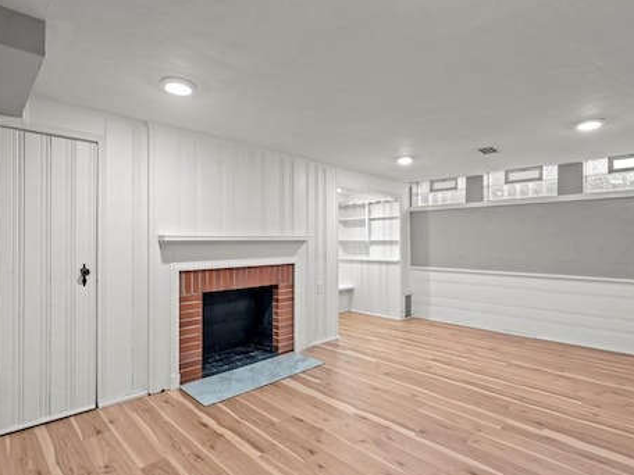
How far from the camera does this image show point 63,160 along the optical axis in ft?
8.14

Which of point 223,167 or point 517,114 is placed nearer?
point 517,114

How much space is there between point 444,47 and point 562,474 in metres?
2.34

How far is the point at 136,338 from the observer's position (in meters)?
2.79

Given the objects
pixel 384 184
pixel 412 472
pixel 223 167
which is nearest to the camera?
pixel 412 472

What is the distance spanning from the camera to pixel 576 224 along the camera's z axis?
4.39 metres

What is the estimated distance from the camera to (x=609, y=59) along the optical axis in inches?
74.0

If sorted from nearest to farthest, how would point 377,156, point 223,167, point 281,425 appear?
point 281,425, point 223,167, point 377,156

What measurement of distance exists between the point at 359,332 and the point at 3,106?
13.9 ft

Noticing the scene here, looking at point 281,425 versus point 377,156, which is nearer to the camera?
point 281,425

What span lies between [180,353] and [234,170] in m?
1.76

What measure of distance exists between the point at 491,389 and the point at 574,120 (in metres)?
2.29

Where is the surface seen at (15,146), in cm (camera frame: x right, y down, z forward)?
(-196, -59, 229)

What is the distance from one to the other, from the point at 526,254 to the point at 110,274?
4.90m

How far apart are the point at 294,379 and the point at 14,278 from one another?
2.22m

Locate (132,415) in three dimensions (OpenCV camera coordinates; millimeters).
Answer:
(-1325, 1287, 2470)

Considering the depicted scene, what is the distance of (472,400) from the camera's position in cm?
275

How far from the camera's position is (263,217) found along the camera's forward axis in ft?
12.1

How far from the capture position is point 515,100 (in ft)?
7.99

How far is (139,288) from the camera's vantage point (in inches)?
111

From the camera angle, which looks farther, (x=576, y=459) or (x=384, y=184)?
(x=384, y=184)

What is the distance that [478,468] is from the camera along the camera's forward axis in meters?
1.91

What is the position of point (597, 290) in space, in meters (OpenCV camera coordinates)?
(3.34, 0.64, 4.19)
